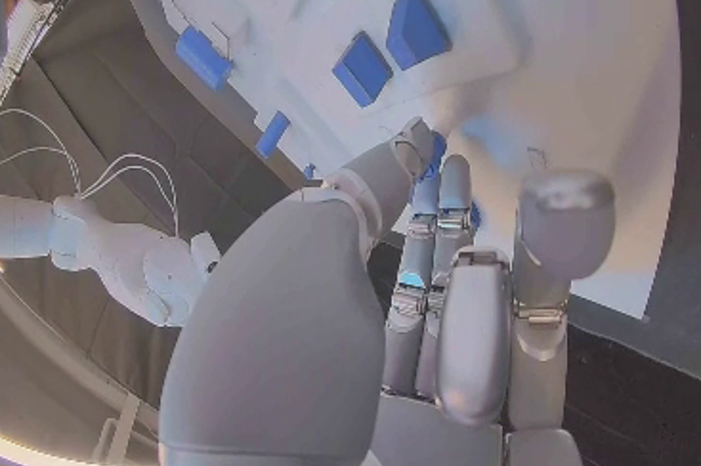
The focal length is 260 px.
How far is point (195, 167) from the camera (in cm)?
92.1
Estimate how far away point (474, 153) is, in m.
0.128
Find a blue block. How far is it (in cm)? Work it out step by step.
Location: (417, 33)
Opposite edges: (397, 1), (425, 57)
Size in the image = √((425 − 397)² + (57 − 1)²) = 63 px
Actual size ≈ 1.9 cm
Distance from the camera = focal length × actual size / size in the image = 260 × 1.9 / 63 = 7.8 cm
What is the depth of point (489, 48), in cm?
7.4
